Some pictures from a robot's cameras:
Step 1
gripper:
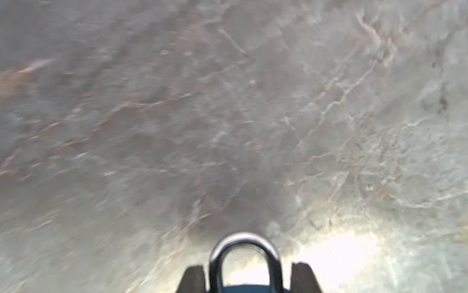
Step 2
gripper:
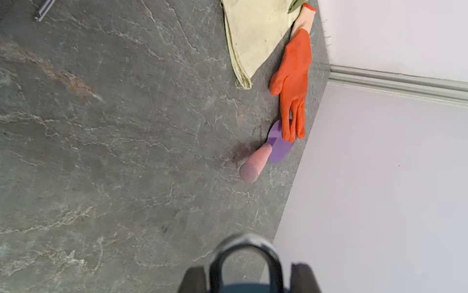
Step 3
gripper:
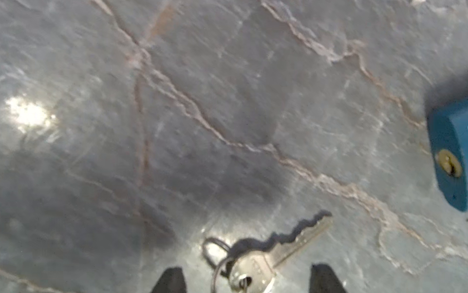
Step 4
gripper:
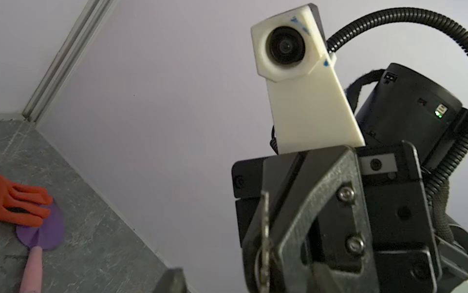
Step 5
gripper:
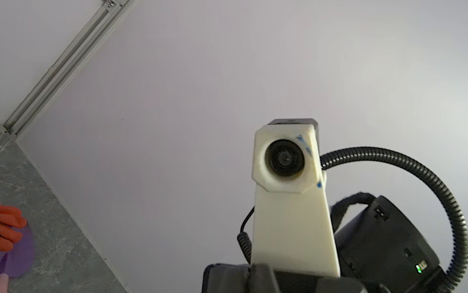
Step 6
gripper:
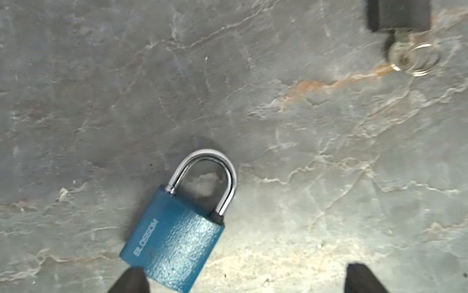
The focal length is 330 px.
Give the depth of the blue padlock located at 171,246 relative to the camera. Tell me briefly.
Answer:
Somewhere near 161 millimeters.
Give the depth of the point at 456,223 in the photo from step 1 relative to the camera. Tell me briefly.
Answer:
About 139 millimeters from the camera.
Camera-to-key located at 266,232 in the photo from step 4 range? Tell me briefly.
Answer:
Around 120 millimeters.
